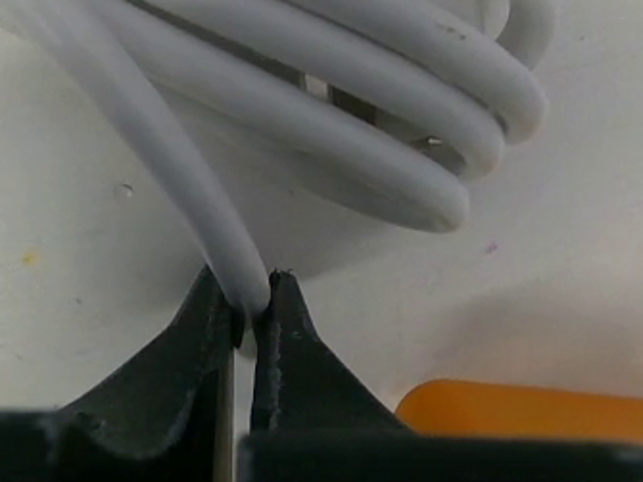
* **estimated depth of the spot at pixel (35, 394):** 15.3 cm.
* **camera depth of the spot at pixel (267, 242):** 15.1 cm.
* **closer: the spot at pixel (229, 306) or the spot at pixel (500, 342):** The spot at pixel (229, 306).
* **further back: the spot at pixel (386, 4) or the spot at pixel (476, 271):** The spot at pixel (476, 271).
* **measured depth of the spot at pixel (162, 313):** 15.2 cm.
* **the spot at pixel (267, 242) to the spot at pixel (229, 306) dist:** 3.1 cm.
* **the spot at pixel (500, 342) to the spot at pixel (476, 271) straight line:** 2.5 cm.
